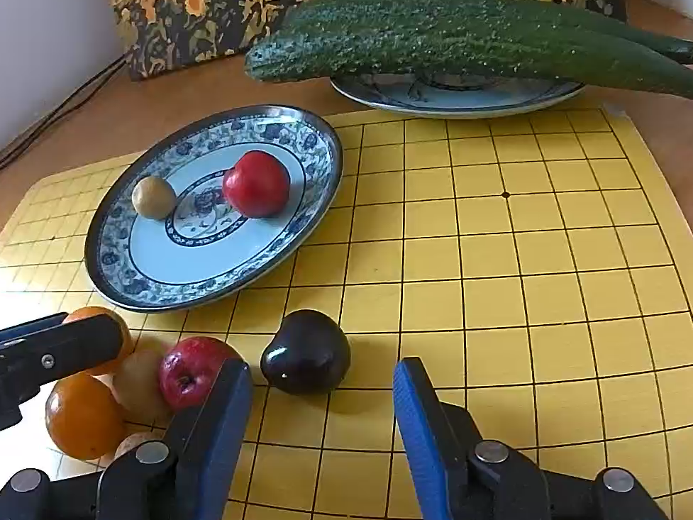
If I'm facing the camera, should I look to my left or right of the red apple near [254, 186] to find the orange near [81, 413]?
right

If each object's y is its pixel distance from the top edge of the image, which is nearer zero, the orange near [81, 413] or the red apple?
the red apple

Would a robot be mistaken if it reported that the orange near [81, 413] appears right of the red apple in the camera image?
yes

